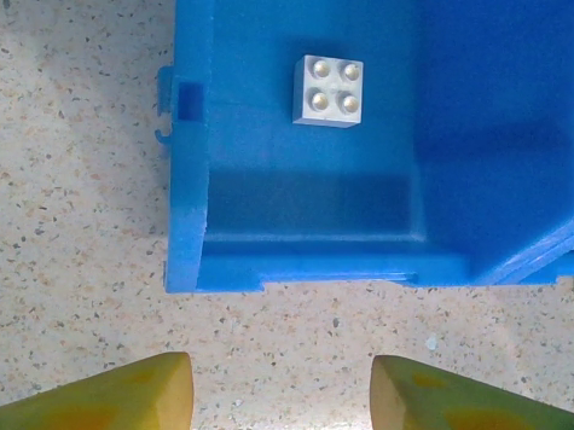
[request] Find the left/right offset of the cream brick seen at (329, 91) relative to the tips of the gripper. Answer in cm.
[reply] 2.3 centimeters to the right.
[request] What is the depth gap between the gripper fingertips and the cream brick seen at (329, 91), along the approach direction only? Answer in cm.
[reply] 17.1 centimeters.
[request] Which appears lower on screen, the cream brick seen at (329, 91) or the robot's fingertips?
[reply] The robot's fingertips.
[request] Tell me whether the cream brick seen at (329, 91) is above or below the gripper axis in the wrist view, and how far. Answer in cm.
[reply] 1.7 centimeters up.
